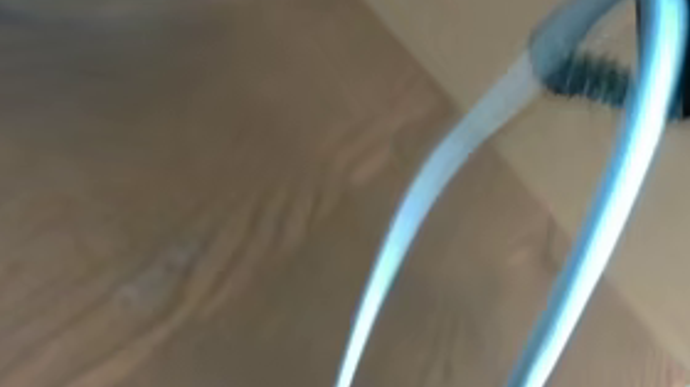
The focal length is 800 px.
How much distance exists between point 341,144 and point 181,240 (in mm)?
234

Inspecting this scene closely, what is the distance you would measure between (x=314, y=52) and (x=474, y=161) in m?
0.227

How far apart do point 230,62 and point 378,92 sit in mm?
195

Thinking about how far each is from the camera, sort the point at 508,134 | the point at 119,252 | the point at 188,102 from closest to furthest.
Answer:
the point at 119,252 < the point at 188,102 < the point at 508,134

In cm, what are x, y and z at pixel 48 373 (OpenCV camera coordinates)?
(-16.7, 10.3, 49.5)

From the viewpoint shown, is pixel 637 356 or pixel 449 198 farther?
pixel 637 356

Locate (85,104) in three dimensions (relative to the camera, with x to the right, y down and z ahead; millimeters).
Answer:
(-188, -66, 625)

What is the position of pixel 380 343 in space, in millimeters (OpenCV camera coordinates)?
(32, 124, 674)

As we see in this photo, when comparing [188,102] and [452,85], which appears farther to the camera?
[452,85]

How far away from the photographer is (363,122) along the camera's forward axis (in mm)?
841

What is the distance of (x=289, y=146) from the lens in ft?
2.445

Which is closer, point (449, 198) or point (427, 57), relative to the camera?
point (449, 198)

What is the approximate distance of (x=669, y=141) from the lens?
2.852 ft

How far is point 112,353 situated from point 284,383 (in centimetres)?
12.5

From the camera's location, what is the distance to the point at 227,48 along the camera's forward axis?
76.8cm

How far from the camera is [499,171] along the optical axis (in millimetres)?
960

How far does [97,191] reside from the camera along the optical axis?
58.8 centimetres

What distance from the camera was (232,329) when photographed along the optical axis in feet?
1.942

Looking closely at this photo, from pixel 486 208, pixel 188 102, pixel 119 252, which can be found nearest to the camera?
pixel 119 252

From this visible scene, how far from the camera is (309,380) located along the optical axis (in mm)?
607

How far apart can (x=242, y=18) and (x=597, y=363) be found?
52.6 cm

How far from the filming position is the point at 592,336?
88.5 cm

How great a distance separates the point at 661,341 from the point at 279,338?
58.7 centimetres
